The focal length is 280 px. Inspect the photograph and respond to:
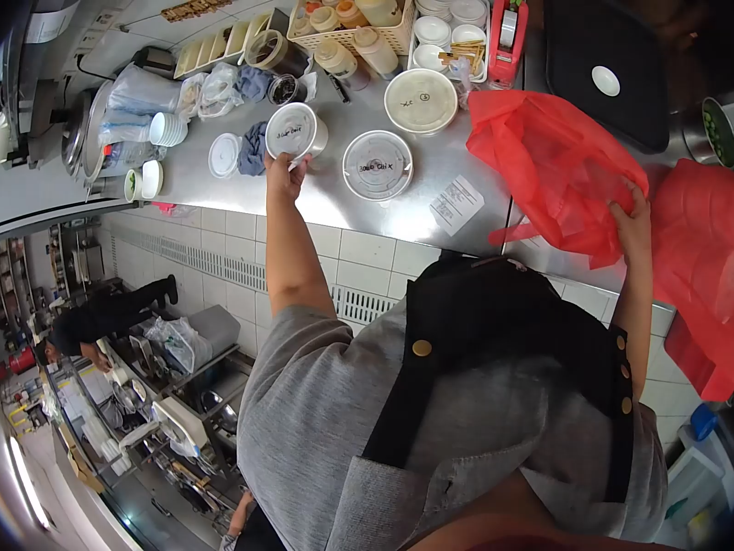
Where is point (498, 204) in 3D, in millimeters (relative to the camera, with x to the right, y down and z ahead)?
(265, -145, 515)

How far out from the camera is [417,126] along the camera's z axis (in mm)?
459

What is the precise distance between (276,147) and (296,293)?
365mm

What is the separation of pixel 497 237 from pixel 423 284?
0.339 metres

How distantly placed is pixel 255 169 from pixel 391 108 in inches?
14.97

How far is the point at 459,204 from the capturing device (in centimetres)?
54.1

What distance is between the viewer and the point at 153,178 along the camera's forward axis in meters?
0.810

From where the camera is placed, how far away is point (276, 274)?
41.3 cm

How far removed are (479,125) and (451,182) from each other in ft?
0.505

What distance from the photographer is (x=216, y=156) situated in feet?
2.316

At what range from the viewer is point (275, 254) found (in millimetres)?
435

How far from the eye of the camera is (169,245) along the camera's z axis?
6.967 feet

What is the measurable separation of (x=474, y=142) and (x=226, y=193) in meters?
0.693

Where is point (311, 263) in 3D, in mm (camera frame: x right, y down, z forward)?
(-90, -20, 452)

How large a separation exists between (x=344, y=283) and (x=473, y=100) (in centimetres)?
127.5

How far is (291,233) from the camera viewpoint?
46.4cm

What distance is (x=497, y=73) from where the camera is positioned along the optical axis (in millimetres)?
399

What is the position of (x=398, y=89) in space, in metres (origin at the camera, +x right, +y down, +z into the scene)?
(0.058, -0.353, 0.449)
